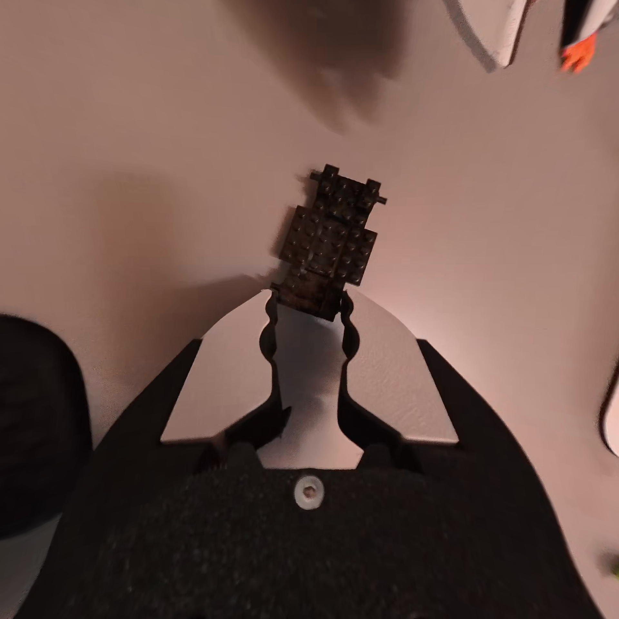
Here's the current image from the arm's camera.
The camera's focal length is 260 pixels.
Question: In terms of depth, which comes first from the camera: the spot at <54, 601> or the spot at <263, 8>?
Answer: The nearer one is the spot at <54, 601>.

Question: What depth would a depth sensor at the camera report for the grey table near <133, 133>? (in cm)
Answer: Somewhere near 14.9 cm.

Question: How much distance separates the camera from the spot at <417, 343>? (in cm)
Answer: About 9.1 cm from the camera.

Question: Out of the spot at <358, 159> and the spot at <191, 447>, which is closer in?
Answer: That would be the spot at <191, 447>.

